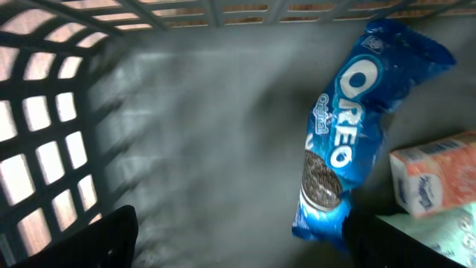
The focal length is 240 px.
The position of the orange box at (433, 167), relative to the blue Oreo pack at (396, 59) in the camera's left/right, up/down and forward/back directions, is 1.9in to the right, 2.9in down and 1.2in forward.
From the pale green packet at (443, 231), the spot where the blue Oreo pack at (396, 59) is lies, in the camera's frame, 2.6in to the left, 5.1in up and 1.6in back.
